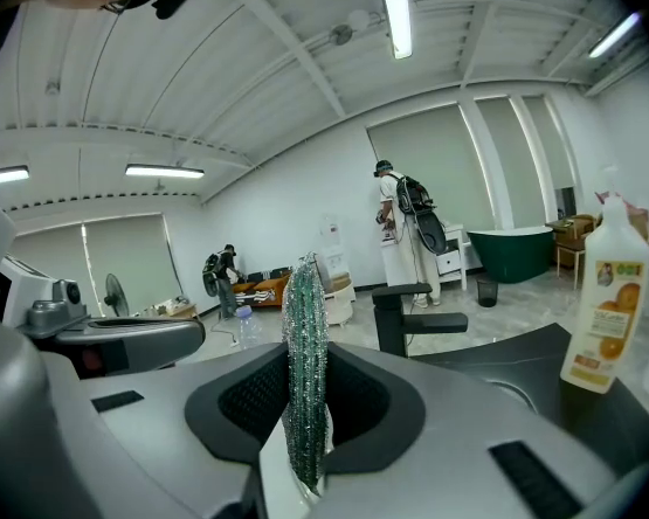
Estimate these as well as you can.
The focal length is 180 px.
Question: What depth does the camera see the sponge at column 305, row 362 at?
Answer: about 0.09 m

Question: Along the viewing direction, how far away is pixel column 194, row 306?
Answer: about 2.98 m

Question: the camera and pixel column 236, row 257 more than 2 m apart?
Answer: yes

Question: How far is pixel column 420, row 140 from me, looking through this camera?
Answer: about 2.17 m

